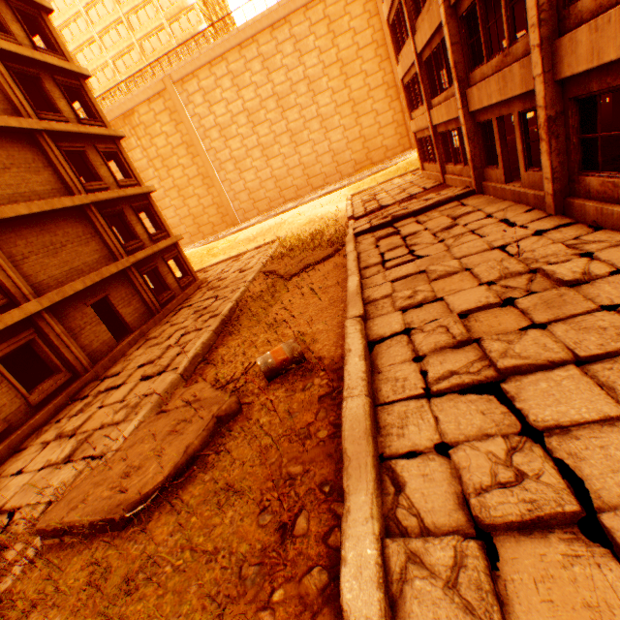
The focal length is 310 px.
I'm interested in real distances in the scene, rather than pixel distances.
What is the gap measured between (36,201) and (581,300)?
16965 millimetres

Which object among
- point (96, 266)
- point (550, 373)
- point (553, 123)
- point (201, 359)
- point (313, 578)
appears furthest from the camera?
point (96, 266)

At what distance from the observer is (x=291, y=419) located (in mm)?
4469

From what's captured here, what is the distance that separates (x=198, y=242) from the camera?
142ft

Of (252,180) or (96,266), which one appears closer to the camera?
(96,266)

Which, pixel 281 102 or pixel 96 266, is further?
pixel 281 102

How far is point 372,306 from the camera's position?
7012 mm

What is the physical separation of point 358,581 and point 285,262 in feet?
45.4

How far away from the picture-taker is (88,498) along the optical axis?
4.79 meters

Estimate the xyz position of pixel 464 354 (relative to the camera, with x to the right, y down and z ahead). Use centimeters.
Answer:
(223, 64, 448)

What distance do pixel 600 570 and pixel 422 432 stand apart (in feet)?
5.47

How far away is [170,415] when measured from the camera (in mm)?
6438

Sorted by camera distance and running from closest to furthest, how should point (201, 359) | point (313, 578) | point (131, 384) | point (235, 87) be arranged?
point (313, 578) < point (201, 359) < point (131, 384) < point (235, 87)

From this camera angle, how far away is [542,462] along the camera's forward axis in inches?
109

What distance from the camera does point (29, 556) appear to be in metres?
4.60

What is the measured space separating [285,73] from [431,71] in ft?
94.0

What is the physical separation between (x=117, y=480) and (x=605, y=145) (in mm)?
15065

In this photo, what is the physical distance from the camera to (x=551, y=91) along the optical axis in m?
6.38

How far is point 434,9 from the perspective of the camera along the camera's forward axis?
10.7m

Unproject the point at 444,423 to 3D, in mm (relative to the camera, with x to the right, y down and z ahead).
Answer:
(1574, 1335, 3637)

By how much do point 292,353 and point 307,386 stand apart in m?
0.88

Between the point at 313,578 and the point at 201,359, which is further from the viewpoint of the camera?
the point at 201,359

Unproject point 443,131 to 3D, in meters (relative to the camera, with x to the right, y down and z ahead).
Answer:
(6.14, -8.24, 14.30)
